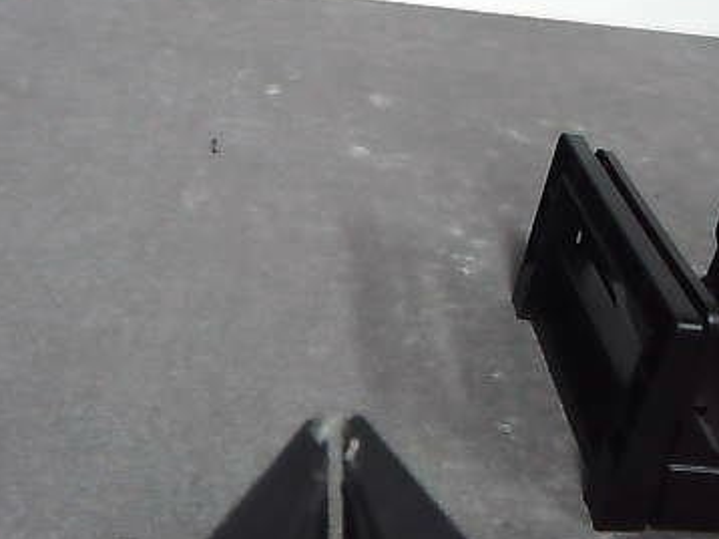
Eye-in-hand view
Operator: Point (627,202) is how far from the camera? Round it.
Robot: about 0.31 m
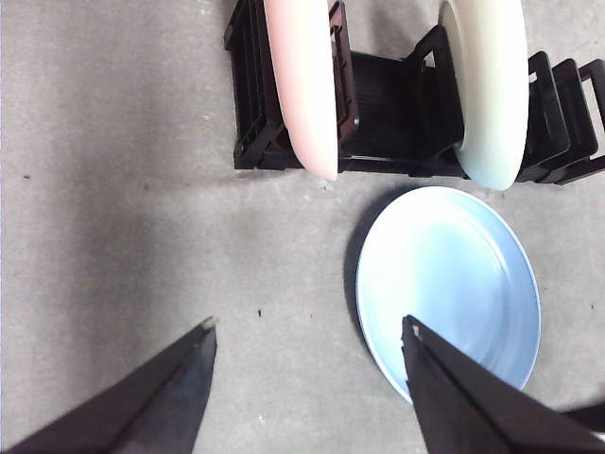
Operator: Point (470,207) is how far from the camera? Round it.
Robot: about 0.42 m
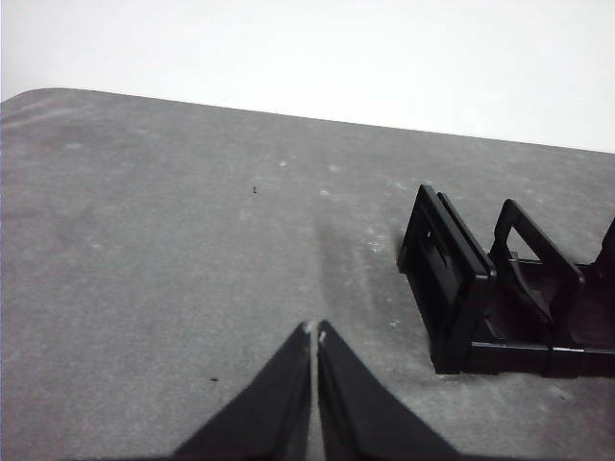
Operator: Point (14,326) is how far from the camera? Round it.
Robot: about 0.27 m
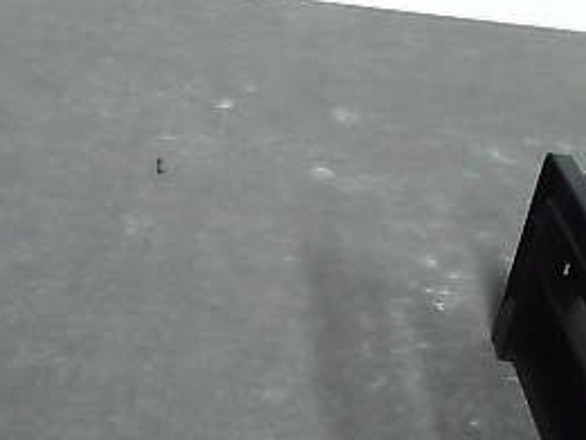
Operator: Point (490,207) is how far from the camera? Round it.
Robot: about 0.48 m
